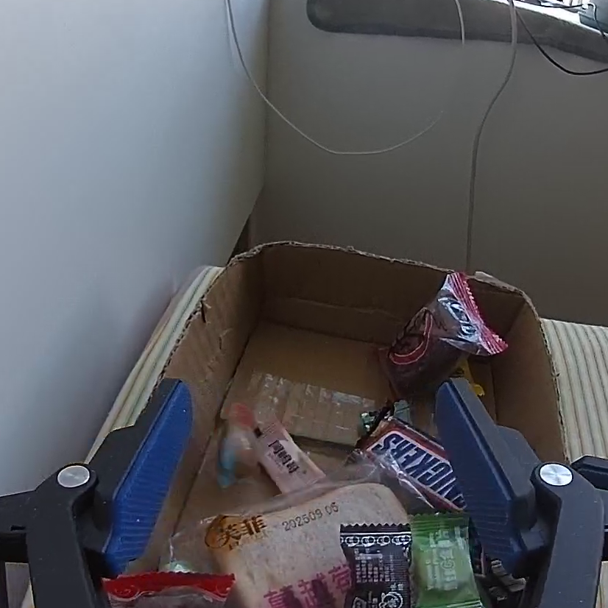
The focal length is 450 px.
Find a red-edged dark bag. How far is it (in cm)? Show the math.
Pixel: (433, 338)
Edge pixels: (387, 366), (479, 310)
Size in pixels = √((479 - 387)² + (366 - 310)²) = 108 px
True size ≈ 5.6 cm
Depth = focal length × true size / size in pixels = 450 × 5.6 / 108 = 23.3 cm
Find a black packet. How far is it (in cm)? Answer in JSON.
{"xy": [379, 584], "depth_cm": 12.8}
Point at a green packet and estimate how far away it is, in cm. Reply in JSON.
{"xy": [444, 565], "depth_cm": 13.7}
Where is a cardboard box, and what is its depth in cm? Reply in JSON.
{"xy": [204, 323], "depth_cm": 21.5}
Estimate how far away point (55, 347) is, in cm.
20.0
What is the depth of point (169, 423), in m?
0.101
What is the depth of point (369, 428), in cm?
22.3
